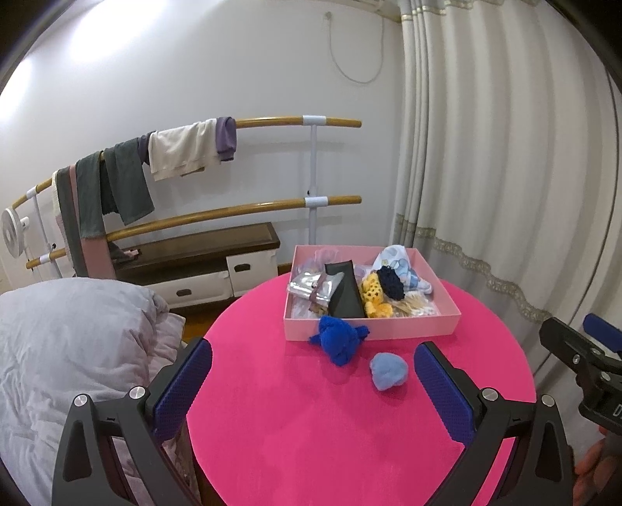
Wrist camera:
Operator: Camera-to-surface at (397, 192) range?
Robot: Approximately 1.725 m
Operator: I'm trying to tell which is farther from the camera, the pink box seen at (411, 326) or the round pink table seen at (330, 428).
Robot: The pink box
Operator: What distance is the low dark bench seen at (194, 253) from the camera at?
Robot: Approximately 1.284 m
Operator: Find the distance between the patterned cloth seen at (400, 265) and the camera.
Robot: Approximately 0.414 m
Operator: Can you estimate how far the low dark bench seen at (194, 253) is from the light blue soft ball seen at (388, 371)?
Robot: Approximately 1.278 m
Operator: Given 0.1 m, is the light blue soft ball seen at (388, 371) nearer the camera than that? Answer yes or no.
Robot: No
